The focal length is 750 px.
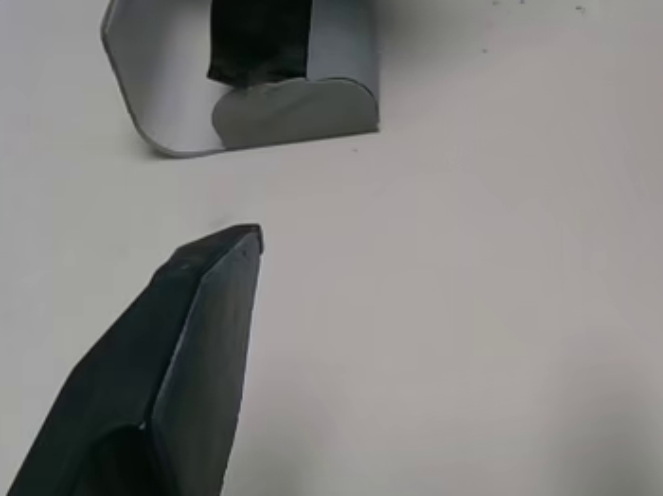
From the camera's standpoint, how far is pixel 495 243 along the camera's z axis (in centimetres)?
21.3

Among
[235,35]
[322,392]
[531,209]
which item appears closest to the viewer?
[322,392]

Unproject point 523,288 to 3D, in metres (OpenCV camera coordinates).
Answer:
(0.053, 0.011, 0.201)

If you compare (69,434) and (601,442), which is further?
(601,442)

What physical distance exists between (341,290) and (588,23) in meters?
0.14

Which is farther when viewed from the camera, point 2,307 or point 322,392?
point 2,307

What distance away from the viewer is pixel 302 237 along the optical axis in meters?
0.23

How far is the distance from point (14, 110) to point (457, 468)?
0.23 m

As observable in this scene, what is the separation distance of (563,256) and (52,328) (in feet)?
0.50

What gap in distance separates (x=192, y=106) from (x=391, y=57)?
7.7cm

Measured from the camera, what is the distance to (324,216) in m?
0.23

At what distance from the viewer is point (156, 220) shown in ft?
0.82

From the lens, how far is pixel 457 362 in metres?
0.19

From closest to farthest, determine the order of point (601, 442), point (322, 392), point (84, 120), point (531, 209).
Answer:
point (601, 442), point (322, 392), point (531, 209), point (84, 120)

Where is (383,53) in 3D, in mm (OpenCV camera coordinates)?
(20, -76, 283)

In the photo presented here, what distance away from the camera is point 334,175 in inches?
9.67

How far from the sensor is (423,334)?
0.20 meters

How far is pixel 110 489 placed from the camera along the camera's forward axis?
0.270 ft

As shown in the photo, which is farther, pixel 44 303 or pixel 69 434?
pixel 44 303

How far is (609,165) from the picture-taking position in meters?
0.22

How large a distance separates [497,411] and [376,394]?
3.1 centimetres

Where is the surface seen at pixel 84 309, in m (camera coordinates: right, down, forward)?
(-0.073, 0.018, 0.233)

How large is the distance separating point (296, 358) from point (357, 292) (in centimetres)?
2.6
